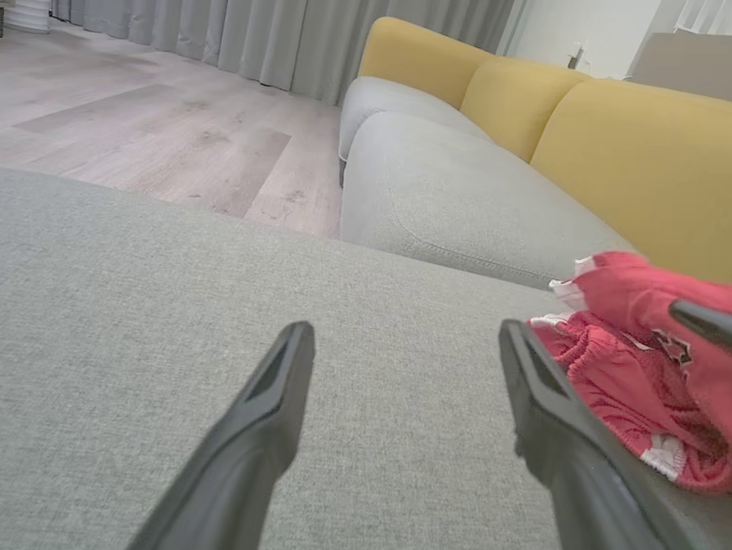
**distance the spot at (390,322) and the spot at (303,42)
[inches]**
Close to 134.8 in.

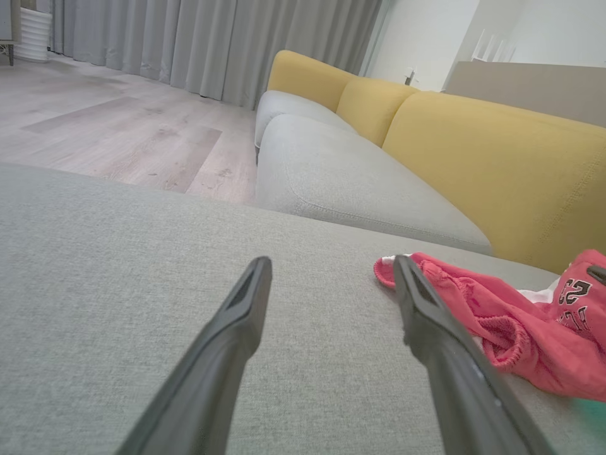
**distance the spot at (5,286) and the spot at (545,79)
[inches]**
Close to 60.4 in.

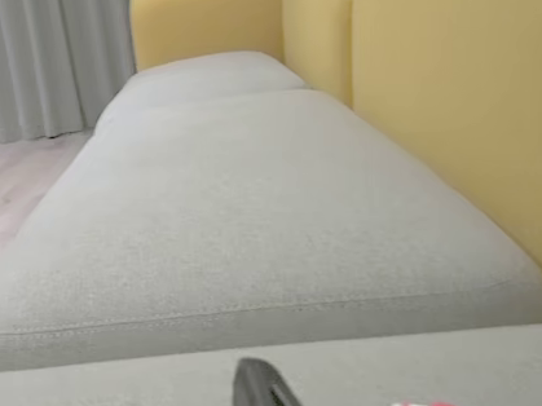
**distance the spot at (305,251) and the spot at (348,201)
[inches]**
Close to 5.2 in.

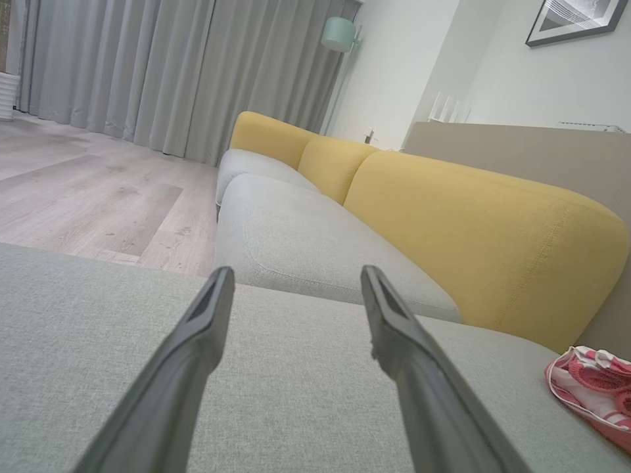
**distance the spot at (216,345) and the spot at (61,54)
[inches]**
Close to 153.0 in.

